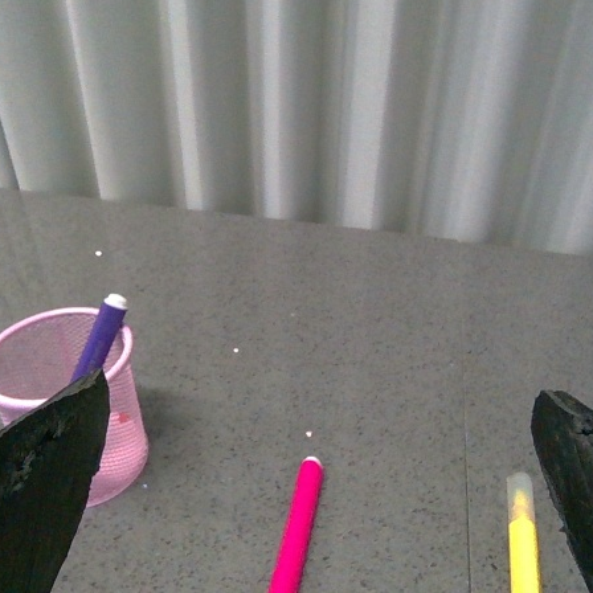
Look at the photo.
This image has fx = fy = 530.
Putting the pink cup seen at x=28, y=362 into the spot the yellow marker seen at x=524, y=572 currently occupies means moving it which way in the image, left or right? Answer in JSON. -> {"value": "right"}
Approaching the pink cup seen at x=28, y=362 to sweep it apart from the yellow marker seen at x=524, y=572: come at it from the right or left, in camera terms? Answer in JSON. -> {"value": "right"}
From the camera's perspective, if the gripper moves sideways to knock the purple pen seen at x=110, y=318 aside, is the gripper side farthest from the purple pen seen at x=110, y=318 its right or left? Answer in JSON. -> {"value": "right"}
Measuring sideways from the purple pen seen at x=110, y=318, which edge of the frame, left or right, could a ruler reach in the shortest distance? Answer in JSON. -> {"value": "left"}
